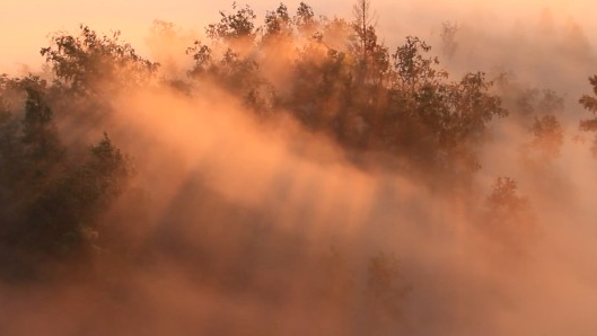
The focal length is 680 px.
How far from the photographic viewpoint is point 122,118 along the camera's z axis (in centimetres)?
4122

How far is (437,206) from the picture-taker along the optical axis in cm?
4650

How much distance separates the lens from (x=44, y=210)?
2945cm

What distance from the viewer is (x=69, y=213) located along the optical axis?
29.2 m

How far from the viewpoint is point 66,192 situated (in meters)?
29.1

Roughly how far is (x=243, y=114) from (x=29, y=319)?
19862mm

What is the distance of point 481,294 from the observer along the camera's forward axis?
45.0 meters

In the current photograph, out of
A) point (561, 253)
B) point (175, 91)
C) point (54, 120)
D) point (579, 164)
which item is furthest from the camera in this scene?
point (579, 164)

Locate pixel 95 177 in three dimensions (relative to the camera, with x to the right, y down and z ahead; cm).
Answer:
(-904, 43, 3029)

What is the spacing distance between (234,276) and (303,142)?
1206cm

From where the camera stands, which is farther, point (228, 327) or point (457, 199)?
point (457, 199)

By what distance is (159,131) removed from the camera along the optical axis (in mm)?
42580

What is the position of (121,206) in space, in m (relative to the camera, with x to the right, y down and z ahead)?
(-8.56, 1.88, 32.90)

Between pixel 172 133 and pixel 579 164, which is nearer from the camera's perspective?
pixel 172 133

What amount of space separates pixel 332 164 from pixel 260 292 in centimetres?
1235

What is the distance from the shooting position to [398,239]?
46.2 metres

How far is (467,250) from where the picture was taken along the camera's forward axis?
4666 centimetres

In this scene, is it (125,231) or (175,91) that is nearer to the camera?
(125,231)

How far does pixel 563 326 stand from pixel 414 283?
10.3m

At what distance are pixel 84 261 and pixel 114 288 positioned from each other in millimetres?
2507

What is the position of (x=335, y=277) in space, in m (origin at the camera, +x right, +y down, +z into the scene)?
(2.07, 6.11, 37.93)

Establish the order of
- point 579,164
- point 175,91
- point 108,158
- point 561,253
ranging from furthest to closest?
point 579,164 → point 561,253 → point 175,91 → point 108,158

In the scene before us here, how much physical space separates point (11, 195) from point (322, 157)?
68.8ft
